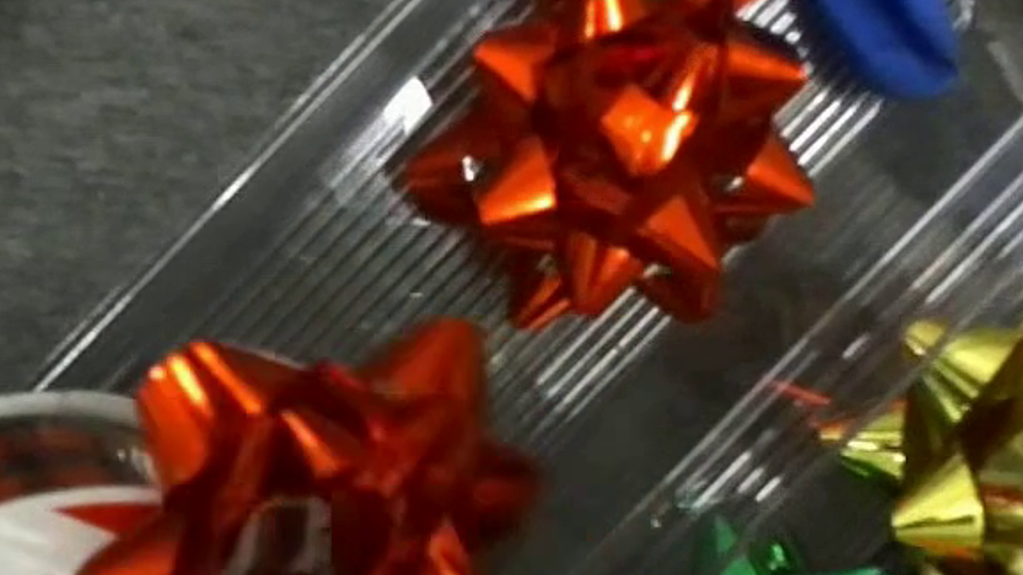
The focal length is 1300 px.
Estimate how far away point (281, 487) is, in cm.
15.9
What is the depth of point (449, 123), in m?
0.23
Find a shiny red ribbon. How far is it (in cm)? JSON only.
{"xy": [614, 171], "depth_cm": 20.2}
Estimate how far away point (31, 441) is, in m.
0.18
